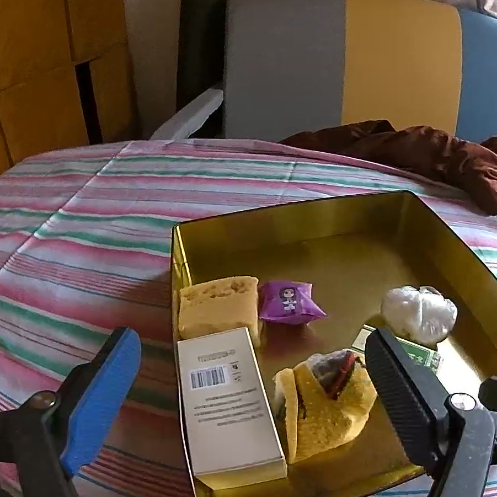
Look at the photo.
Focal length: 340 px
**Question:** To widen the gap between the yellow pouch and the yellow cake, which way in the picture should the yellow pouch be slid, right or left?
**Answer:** right

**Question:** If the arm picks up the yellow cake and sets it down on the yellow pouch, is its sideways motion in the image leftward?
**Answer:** no

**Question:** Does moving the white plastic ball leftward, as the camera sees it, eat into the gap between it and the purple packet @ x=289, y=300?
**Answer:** yes

